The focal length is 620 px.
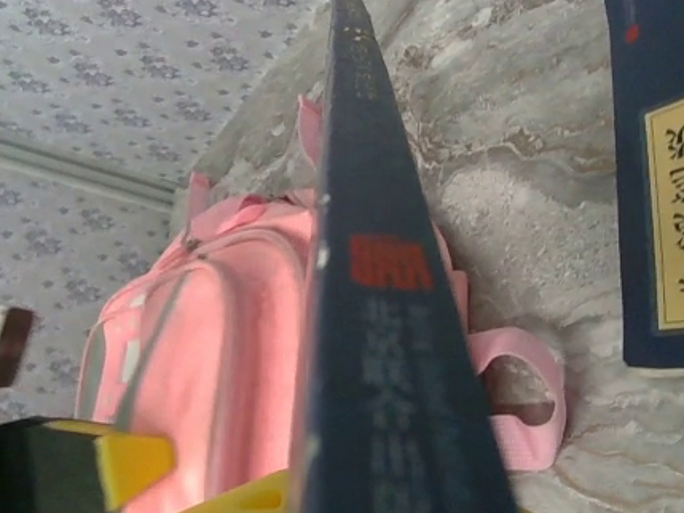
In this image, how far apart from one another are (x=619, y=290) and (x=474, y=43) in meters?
0.198

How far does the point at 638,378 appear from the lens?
248mm

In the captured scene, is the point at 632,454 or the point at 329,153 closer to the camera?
the point at 329,153

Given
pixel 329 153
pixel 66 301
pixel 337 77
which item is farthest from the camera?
pixel 66 301

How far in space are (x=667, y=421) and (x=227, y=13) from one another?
59.8 cm

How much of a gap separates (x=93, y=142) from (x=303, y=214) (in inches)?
24.19

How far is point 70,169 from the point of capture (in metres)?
0.906

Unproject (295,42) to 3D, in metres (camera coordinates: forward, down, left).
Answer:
(0.654, -0.225, 0.049)

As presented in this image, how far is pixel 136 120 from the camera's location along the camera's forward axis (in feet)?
2.741

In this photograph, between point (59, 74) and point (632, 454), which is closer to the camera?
point (632, 454)

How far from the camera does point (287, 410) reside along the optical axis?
305 mm

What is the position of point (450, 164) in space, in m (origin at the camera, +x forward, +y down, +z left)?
(0.383, -0.056, -0.066)

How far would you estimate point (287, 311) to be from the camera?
333mm

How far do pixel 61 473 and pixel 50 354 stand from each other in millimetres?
578

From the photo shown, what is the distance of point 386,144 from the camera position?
3.68 inches

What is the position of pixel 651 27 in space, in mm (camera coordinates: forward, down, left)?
(265, -98, -132)

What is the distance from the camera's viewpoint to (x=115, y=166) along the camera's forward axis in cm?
93.2

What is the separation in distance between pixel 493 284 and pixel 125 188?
0.747 m

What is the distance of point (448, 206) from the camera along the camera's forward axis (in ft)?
1.230

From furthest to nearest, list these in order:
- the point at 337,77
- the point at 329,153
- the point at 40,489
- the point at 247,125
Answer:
the point at 247,125, the point at 40,489, the point at 337,77, the point at 329,153

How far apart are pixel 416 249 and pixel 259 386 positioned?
0.266 metres

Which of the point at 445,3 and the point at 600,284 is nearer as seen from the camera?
the point at 600,284

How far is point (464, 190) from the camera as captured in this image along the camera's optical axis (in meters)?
0.366
